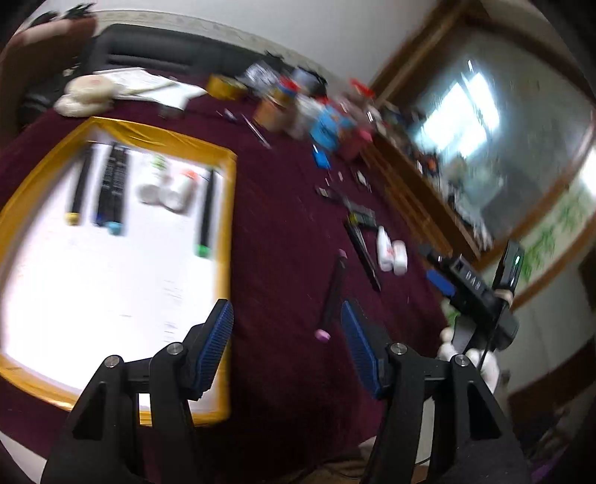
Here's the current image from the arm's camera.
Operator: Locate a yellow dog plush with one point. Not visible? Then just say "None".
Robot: None
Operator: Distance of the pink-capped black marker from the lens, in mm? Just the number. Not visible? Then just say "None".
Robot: 292
